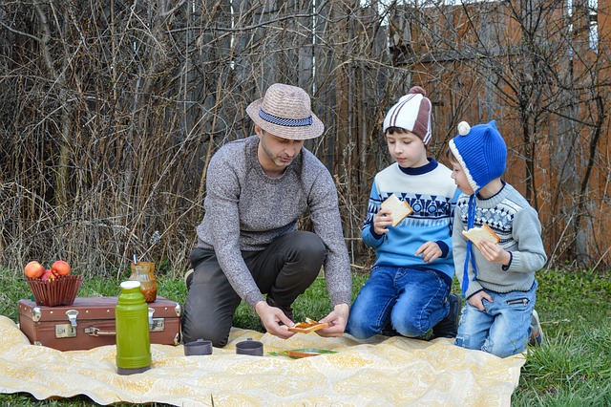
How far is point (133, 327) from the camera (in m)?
3.018
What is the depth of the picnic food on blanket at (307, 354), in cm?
333.6
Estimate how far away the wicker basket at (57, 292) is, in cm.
351.2
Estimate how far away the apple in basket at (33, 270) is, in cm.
346.9
